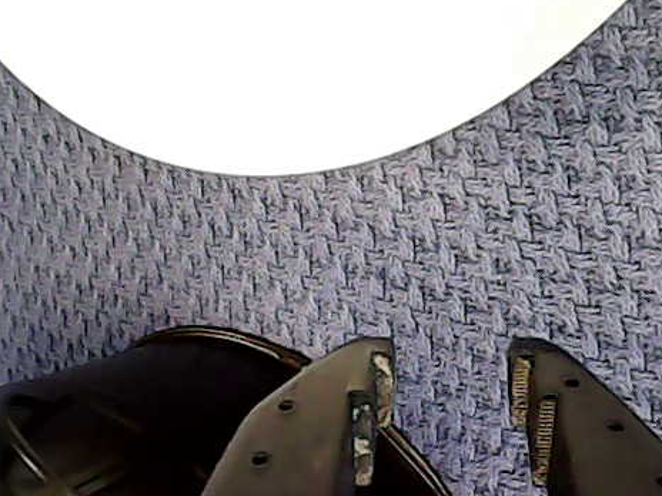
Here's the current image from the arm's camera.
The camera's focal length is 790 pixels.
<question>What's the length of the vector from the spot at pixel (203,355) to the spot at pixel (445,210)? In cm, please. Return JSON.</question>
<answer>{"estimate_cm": 7.9}</answer>
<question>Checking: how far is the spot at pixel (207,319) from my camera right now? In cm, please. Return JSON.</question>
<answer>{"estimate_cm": 21.8}</answer>
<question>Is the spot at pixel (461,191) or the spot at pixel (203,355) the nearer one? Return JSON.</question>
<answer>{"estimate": "spot at pixel (461,191)"}</answer>
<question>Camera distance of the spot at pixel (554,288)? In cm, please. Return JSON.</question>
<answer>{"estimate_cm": 15.8}</answer>
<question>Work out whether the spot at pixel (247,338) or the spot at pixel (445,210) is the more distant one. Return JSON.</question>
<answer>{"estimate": "spot at pixel (247,338)"}</answer>
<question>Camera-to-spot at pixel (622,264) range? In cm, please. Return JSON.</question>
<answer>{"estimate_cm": 14.6}</answer>
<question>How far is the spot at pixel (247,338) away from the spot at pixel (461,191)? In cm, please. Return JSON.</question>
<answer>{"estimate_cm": 8.0}</answer>
